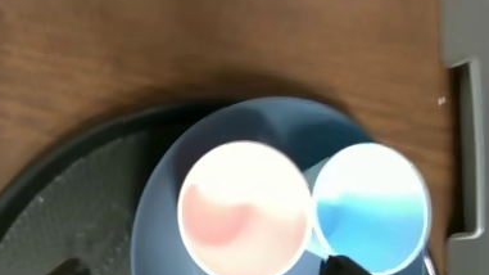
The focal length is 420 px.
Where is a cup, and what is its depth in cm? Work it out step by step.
Location: (244, 201)
Opposite edges: (195, 164), (294, 263)
Size in the image = √((294 − 195)² + (263 − 164)²) = 140 px
True size ≈ 7.6 cm
Depth = focal length × true size ÷ size in the image = 420 × 7.6 ÷ 140 = 22.8 cm
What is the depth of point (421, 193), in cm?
25.3
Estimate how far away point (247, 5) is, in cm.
35.5
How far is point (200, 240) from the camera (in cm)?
22.6
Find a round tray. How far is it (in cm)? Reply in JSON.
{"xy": [58, 217], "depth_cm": 28.9}
